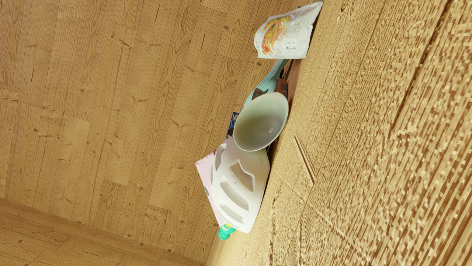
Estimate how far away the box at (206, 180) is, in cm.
110.9
